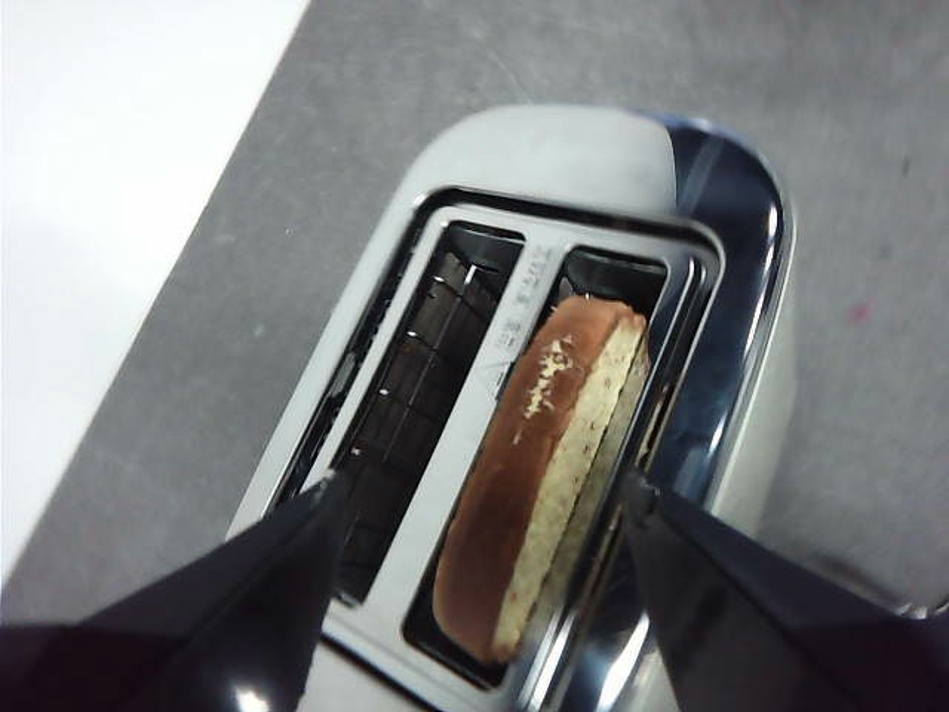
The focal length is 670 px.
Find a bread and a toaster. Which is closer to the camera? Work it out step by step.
Bread: pixel (558, 401), depth ≈ 16.4 cm
Toaster: pixel (531, 206), depth ≈ 25.3 cm
Compare the depths: 16.4 < 25.3
Answer: bread
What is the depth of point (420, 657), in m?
0.210
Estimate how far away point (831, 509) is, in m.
0.339
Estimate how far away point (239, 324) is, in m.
0.552
